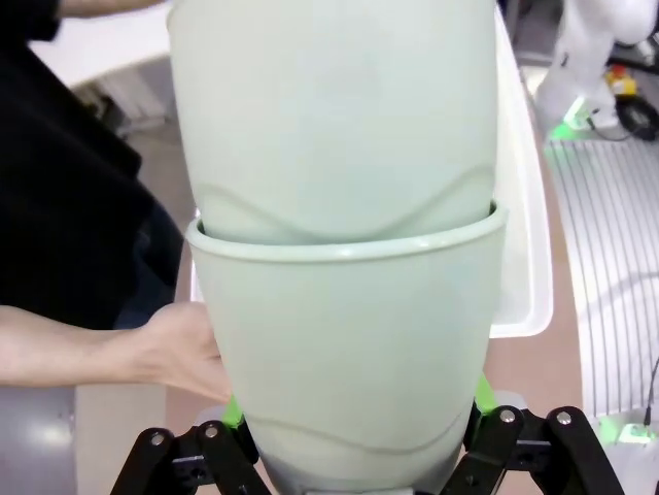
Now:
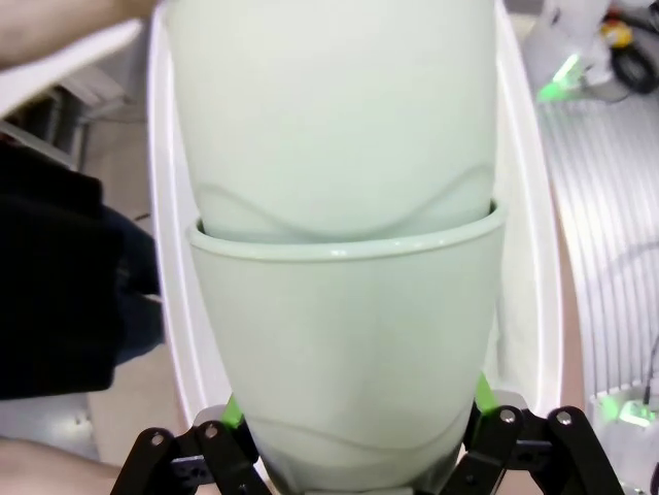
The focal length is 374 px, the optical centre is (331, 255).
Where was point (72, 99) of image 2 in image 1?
[115, 109]
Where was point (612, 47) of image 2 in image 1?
[617, 96]
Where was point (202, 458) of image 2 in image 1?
on the gripper
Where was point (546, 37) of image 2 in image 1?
[557, 80]
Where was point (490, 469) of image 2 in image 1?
on the gripper
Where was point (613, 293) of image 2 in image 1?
[613, 315]
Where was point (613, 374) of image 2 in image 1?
[612, 397]
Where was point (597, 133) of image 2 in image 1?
[602, 171]
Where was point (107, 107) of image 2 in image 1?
[148, 123]
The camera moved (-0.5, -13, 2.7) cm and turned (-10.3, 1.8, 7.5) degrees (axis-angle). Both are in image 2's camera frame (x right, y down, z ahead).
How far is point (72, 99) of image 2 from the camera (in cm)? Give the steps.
Same point in image 1: (115, 109)
Lens distortion: too large to triangulate
Estimated depth ~ 184.7 cm
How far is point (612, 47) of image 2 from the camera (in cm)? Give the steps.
Same point in image 1: (617, 96)
Lens distortion: too large to triangulate
Estimated depth ~ 60.1 cm
